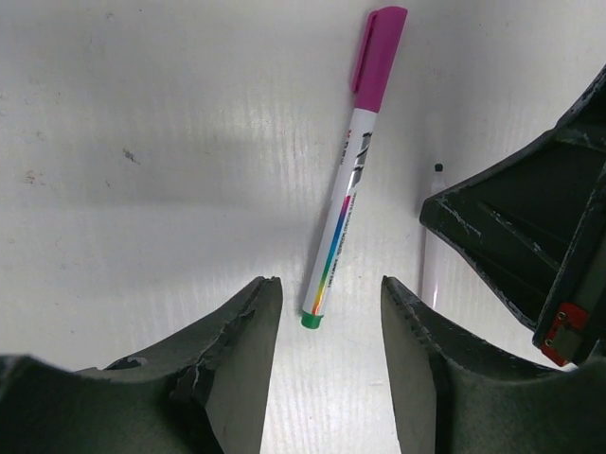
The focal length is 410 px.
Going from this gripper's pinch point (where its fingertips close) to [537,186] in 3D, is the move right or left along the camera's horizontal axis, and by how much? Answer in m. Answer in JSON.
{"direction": "right", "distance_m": 0.070}

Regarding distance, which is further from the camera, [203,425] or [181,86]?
[181,86]

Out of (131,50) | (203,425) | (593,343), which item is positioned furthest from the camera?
(131,50)

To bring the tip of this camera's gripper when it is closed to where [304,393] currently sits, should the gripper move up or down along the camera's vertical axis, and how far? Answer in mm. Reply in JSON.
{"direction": "down", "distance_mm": 65}

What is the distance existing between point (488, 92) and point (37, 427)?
0.663 feet

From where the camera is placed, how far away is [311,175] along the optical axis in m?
0.178

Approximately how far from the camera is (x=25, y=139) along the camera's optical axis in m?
0.151

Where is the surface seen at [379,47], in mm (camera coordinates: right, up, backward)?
(30, 71, -162)

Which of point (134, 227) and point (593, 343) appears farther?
point (134, 227)

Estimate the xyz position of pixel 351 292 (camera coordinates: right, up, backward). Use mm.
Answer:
(24, -32, -197)

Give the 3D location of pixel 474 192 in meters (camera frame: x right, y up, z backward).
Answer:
(0.068, 0.014, -0.159)

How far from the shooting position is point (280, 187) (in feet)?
0.578

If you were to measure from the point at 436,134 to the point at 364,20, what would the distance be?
59 mm

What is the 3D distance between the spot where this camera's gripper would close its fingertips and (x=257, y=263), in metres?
0.045

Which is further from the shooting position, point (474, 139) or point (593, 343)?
point (474, 139)

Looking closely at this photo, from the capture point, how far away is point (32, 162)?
0.154 metres

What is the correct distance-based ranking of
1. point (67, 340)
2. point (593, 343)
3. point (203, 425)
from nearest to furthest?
point (203, 425) → point (593, 343) → point (67, 340)

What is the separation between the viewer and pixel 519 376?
0.062 m

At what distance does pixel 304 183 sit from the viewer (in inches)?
7.01

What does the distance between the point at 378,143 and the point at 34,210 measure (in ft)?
0.452

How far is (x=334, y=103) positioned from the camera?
0.172 meters

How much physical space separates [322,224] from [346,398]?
97 mm

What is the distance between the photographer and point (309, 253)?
18.7 cm

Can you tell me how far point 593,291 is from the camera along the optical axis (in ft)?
0.337

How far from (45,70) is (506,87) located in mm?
189

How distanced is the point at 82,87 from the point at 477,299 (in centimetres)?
20.5

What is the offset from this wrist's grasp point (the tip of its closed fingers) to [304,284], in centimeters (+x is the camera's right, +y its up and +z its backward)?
(-0.8, -0.7, -4.2)
